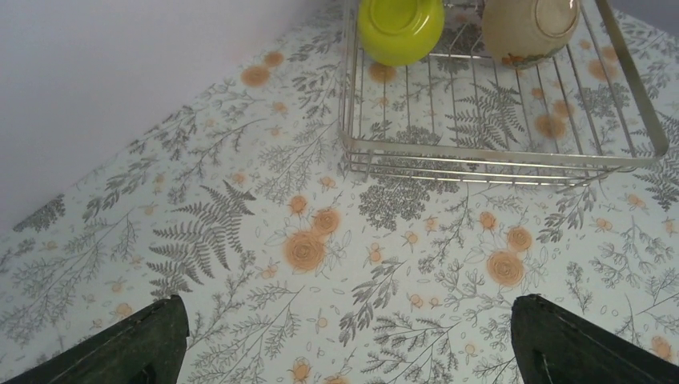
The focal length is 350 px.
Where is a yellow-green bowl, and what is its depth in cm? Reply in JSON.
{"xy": [399, 23], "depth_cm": 40.8}
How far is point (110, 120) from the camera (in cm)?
39.8
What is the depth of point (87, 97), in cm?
36.1
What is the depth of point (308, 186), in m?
0.417
